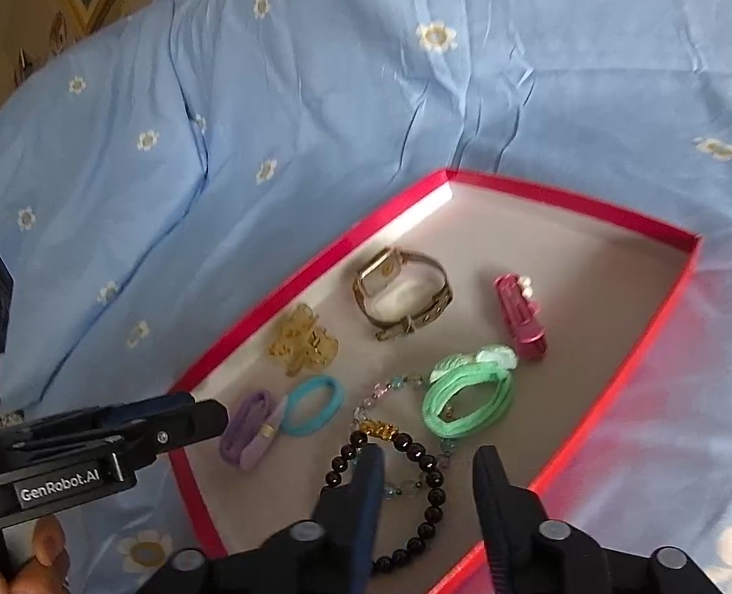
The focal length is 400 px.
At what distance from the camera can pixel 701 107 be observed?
9.49 inches

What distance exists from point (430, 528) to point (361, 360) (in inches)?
4.37

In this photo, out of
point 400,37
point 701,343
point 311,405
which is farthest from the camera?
point 400,37

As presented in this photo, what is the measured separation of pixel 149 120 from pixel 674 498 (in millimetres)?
950

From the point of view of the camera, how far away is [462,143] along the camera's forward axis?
396 mm

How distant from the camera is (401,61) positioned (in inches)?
16.87

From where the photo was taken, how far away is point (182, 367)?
324mm

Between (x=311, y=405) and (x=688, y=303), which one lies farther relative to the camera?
(x=311, y=405)

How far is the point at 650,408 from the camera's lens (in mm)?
133

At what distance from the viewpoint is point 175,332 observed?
38.9cm

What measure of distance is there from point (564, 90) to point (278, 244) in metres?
0.339

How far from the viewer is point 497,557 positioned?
0.067 metres

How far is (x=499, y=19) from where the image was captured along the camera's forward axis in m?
0.359

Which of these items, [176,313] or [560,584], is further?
[176,313]

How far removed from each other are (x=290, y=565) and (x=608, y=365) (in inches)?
6.30

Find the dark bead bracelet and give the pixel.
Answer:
[414,492]

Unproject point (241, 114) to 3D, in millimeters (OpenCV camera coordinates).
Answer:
(-230, -332, 642)

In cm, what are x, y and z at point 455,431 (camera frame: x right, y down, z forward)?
(3.8, 5.7, 16.0)
